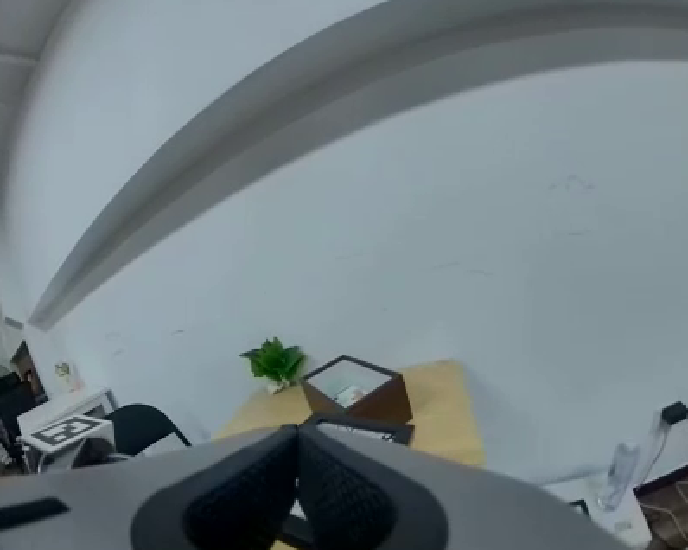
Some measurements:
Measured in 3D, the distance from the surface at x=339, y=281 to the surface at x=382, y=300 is 0.121 m.
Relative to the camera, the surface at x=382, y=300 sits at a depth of 0.657 m.
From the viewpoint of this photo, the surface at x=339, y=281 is 0.680 m away.
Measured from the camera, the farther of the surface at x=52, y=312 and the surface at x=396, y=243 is the surface at x=52, y=312.
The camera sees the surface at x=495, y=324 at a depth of 0.592 m.
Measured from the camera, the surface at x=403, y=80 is 0.559 m away.
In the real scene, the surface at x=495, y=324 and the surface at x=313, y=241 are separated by 0.494 m, point to point.
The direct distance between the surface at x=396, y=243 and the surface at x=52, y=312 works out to 2.711 m.
